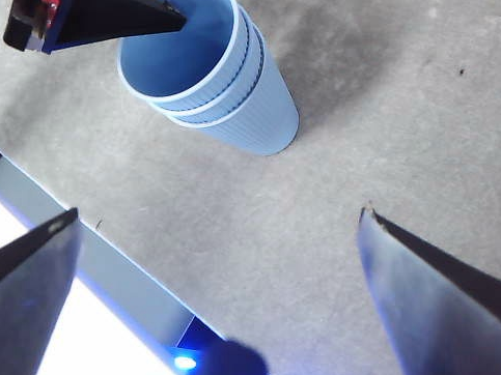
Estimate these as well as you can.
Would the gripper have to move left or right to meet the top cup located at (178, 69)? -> Left
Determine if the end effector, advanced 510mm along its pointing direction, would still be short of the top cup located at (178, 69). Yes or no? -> No
